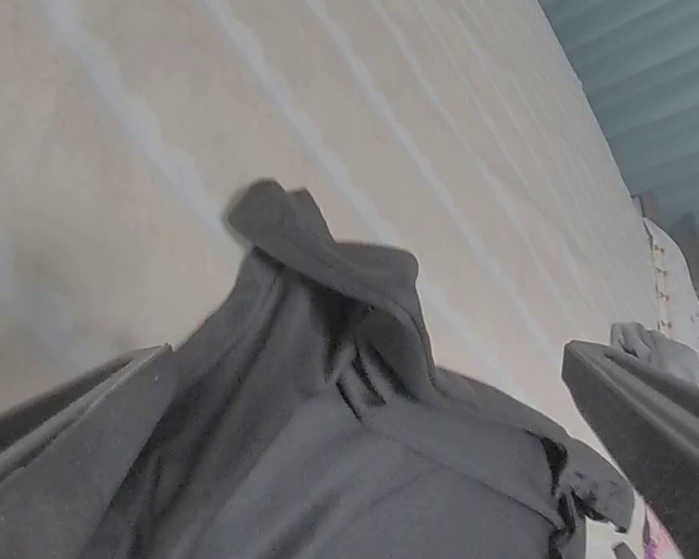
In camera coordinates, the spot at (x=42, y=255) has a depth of 12.6 cm.
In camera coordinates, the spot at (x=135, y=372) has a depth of 9.0 cm.
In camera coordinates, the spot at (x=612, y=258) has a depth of 73.3 cm.
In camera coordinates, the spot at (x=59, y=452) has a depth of 6.4 cm.
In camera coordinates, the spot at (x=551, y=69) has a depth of 73.2 cm.
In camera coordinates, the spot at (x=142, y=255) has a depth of 15.2 cm.
